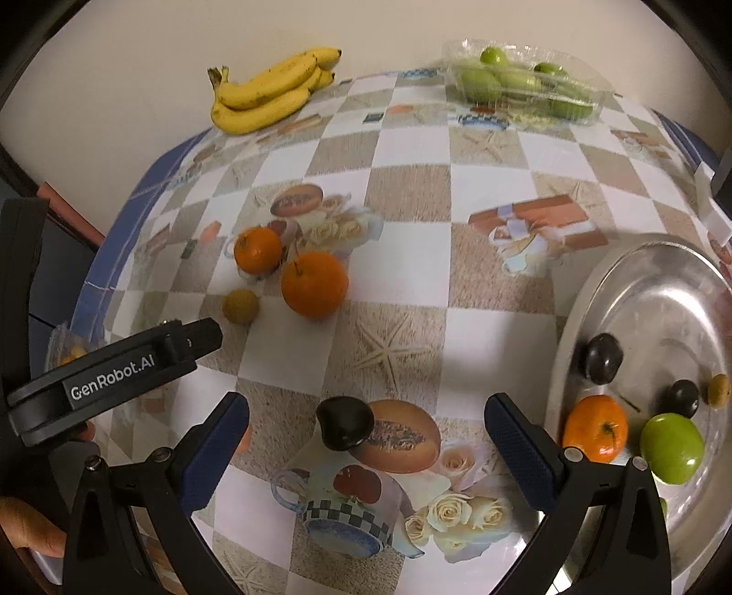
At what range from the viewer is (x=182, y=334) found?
3.41 inches

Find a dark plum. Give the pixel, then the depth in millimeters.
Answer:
[344, 422], 129 millimeters

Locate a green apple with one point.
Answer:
[671,447]

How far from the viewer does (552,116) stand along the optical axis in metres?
0.191

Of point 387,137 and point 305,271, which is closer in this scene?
point 305,271

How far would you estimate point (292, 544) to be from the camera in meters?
0.125

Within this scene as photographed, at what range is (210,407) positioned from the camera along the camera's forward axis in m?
0.176

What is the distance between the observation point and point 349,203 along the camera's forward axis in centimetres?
20.8

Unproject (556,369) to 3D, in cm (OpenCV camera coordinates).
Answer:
(8.2, 2.4, 9.9)

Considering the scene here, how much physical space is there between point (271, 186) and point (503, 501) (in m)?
0.311

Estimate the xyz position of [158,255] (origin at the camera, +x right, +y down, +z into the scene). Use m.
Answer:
(-0.260, -0.074, 0.278)

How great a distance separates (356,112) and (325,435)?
1.064ft

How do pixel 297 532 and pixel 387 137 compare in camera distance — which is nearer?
pixel 297 532

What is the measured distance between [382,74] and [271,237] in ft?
1.115

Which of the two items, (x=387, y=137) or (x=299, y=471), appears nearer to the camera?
(x=299, y=471)

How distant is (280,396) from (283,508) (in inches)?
2.87

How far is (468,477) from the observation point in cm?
11.9

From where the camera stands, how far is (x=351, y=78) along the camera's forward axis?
325mm

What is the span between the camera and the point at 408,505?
121mm

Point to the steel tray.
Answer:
(664, 293)
